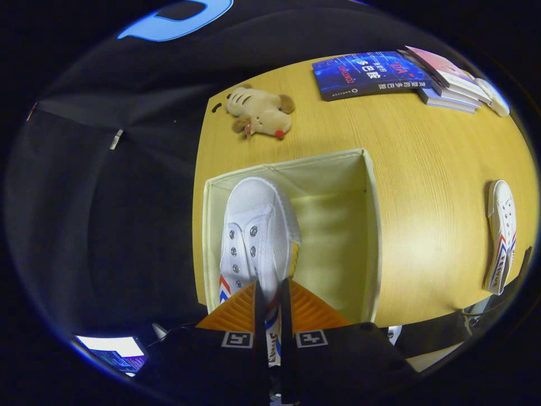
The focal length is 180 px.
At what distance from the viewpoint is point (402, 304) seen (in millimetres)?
216

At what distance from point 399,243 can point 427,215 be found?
77 mm

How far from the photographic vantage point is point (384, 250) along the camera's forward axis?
10.29 inches

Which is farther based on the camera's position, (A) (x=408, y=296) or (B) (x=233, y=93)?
(B) (x=233, y=93)

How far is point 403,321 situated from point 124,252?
0.98 meters

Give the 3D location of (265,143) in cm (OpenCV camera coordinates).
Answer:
(-1.2, -16.3, 42.1)

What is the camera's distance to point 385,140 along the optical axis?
0.938 feet

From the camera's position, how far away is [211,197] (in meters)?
0.23

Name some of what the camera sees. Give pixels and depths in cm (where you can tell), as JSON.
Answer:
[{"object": "white shoe", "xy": [255, 232], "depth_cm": 15.5}, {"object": "table", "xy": [416, 169], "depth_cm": 24.9}, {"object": "open storage box", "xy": [372, 225]}]

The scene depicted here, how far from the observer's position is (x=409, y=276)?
22.5 cm

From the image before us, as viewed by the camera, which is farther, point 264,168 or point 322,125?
point 322,125

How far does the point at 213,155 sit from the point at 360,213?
43.1cm

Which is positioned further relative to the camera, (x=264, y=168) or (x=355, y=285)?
(x=355, y=285)

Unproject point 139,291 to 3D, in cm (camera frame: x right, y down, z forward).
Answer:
(-60.5, 45.4, 58.9)

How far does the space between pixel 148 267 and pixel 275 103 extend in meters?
0.88

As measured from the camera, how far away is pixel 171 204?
0.84m

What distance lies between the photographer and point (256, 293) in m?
0.12

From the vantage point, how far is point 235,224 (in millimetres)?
171
